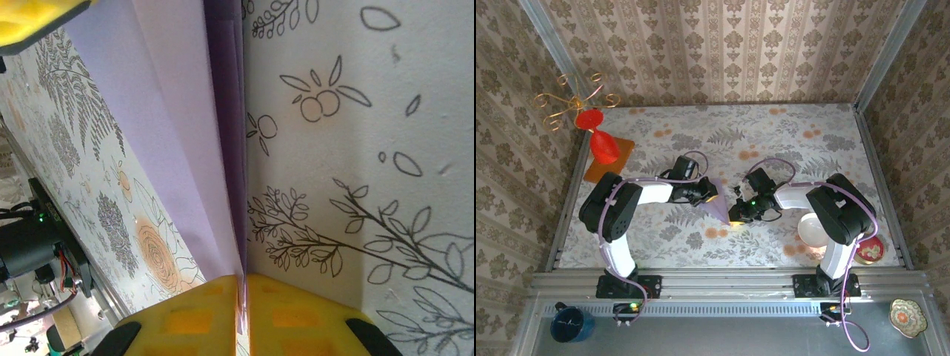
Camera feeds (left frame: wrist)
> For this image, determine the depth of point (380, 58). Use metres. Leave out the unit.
0.046
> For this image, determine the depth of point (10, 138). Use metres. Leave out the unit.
0.502
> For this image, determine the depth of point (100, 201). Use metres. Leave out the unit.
0.197
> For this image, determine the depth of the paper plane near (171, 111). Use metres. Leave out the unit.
0.090
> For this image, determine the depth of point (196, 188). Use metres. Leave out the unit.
0.097
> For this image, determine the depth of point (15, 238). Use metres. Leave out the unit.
0.336
